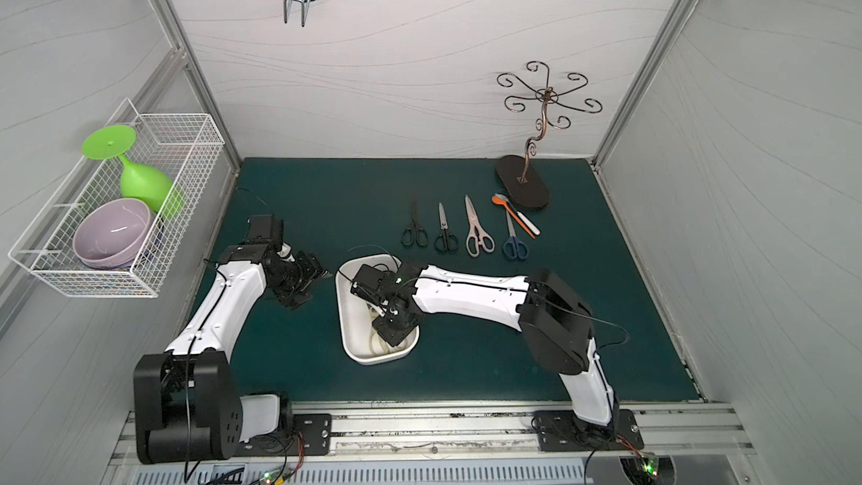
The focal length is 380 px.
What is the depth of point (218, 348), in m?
0.447
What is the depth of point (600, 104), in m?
0.908
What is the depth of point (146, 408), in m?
0.413
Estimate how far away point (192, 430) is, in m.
0.417
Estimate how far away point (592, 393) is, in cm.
58.2
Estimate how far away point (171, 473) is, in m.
0.717
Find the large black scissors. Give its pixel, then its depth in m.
(416, 234), 1.060 m
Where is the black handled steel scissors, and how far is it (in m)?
(447, 241), 1.038 m
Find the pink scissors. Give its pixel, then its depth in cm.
(479, 239), 104.3 cm
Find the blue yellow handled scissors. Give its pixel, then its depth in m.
(514, 247), 1.026 m
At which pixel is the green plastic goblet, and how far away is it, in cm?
(137, 181), 65.0 cm
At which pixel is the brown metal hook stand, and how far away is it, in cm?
(523, 178), 116.0 cm
